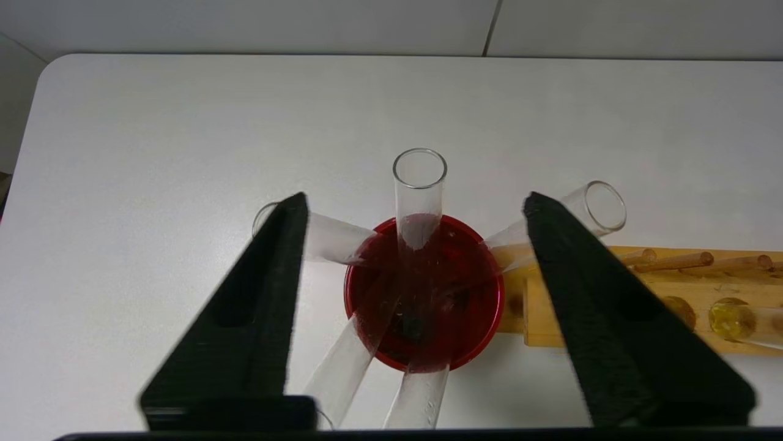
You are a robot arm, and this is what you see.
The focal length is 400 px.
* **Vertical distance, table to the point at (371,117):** 0.0 cm.
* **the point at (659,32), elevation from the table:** 3.3 cm.
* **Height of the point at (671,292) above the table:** 9.0 cm.
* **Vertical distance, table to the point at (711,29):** 3.6 cm.
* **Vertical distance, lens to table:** 30.0 cm.
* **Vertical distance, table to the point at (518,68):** 0.0 cm.
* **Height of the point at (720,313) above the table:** 8.9 cm.
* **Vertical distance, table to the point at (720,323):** 8.9 cm.
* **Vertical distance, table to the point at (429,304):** 8.1 cm.
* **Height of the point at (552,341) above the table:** 8.9 cm.
